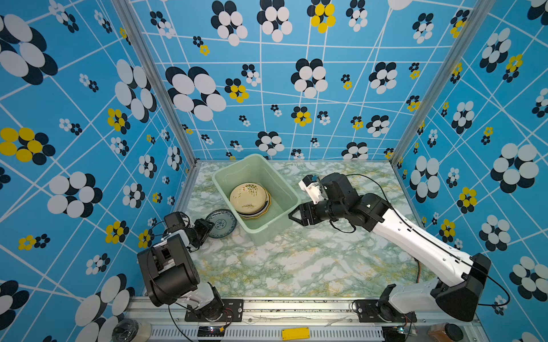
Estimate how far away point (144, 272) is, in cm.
44.7
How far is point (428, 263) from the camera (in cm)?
43.8
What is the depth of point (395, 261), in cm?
86.4
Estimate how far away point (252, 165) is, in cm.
100.3
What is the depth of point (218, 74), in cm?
89.6
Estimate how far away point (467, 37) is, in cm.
74.8
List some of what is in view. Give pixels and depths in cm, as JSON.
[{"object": "brown jar black lid", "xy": [443, 332], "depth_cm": 64.4}, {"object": "clear tape roll", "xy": [128, 329], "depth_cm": 62.8}, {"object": "yellow tag on rail", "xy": [296, 334], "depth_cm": 70.2}]
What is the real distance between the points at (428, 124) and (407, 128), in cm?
11.0
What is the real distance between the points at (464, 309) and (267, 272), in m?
0.606
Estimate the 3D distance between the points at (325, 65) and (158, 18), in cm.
63.4
